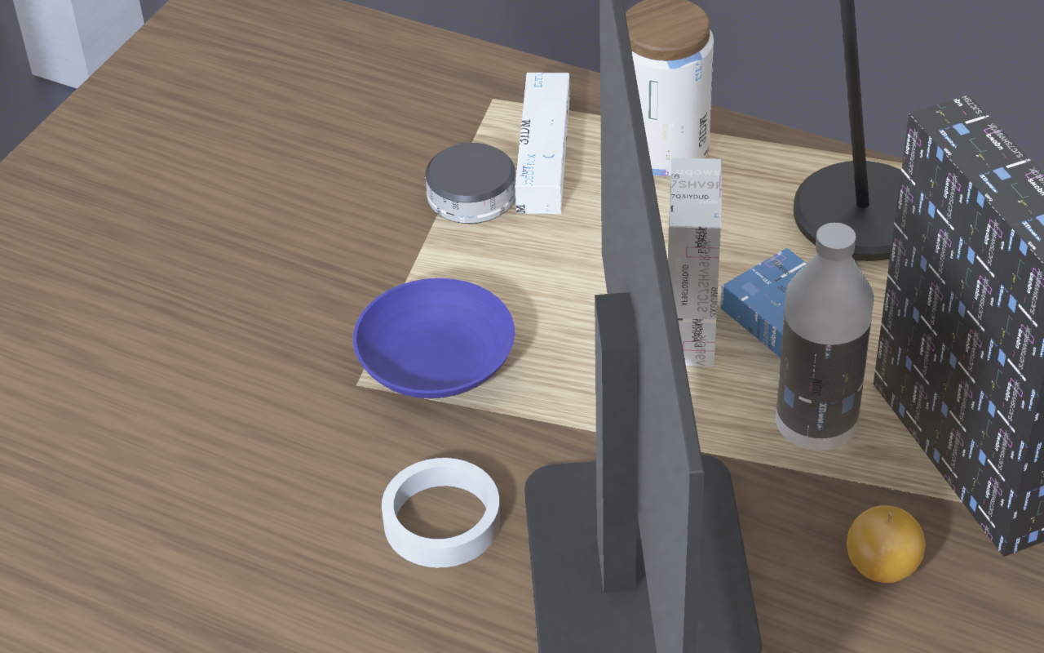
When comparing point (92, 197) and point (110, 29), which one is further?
point (110, 29)

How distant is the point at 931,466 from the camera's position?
1.647 m

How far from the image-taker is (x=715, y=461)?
64.82 inches

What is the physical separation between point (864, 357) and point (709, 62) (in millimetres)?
371

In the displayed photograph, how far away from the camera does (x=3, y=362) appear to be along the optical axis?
69.68 inches

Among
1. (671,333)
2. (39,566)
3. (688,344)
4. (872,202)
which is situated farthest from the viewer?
(872,202)

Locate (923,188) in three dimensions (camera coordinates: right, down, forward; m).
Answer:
(0.306, -0.105, 1.518)

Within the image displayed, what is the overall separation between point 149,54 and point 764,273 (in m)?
0.718

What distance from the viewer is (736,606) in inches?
60.67

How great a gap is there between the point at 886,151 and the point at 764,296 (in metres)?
1.335

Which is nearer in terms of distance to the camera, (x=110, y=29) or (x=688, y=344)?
(x=688, y=344)

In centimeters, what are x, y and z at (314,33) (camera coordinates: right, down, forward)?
(-21.8, -30.7, 209.8)

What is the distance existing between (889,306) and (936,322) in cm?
7.7

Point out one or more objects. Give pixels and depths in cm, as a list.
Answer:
- box (542,144): 190.3 cm

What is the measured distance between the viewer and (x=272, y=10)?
6.988 ft

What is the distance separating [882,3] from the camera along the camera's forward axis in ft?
10.780

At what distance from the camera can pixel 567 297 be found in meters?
1.803

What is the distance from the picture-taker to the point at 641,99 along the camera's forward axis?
1850 mm
